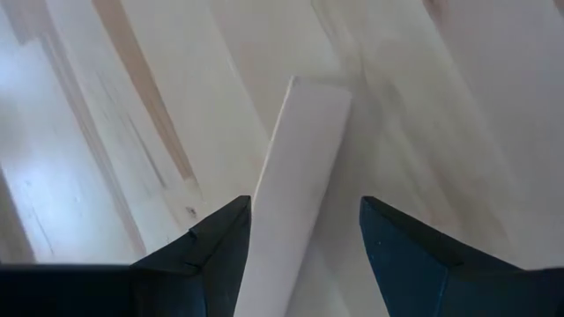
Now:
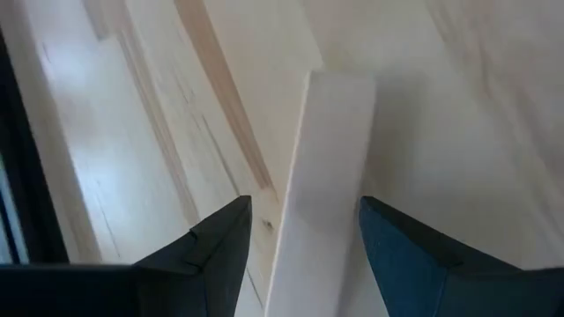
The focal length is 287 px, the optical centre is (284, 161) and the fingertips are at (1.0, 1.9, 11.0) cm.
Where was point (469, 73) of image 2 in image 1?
[350, 66]
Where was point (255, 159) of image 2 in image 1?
[177, 154]
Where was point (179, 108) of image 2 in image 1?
[105, 108]
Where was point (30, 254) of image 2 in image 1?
out of view
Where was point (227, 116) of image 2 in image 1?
[151, 115]
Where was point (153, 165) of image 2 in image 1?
[83, 165]
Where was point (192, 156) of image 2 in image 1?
[120, 154]
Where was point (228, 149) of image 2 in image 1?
[153, 145]
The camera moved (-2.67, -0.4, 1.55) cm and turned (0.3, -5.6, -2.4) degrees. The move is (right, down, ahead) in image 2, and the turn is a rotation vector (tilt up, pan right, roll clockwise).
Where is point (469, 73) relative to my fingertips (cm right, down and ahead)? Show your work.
Match in image 1: (350, 66)
Lens distortion: small
With the camera's turn undone = (350, 66) rotated by (-0.3, 5.6, 2.4) degrees = (384, 68)
Disparity in x = 384 - 469 = -85 px
Pixels from centre = 384 - 284 = 100 px
Depth = (focal length * move right - pixels from centre * move ahead) / disparity = (287 * (-2.67) - 100 * 1.55) / (-85) = (-766.29 - 155) / (-85) = -921.29 / (-85) = 10.8 cm
Right of the camera: about 7.1 cm
Down from the camera: about -3.4 cm
Offset = (right, down, depth) - fingertips = (7.1, -3.4, 10.8) - (1.0, 1.9, 11.0) = (6.1, -5.3, -0.2) cm
Would closing now pinch that exact spot? no
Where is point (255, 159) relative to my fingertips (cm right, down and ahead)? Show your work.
Match in image 1: (177, 154)
Lens distortion: small
With the camera's turn undone = (177, 154) rotated by (-0.3, 5.6, 2.4) degrees = (208, 152)
Disparity in x = 208 - 255 = -47 px
Pixels from centre = 208 - 284 = -76 px
Depth = (focal length * move right - pixels from centre * move ahead) / disparity = (287 * (-2.67) - (-76) * 1.55) / (-47) = (-766.29 - (-117.8)) / (-47) = -648.49 / (-47) = 13.8 cm
Right of the camera = (x - centre x) * depth / focal length = (255 - 284) * 13.8 / 287 = -1.4 cm
Down from the camera = (y - centre y) * depth / focal length = (159 - 161) * 13.8 / 287 = -0.1 cm
Offset = (right, down, depth) - fingertips = (-1.4, -0.1, 13.8) - (1.0, 1.9, 11.0) = (-2.4, -2.0, 2.8) cm
Would closing now pinch that exact spot? no
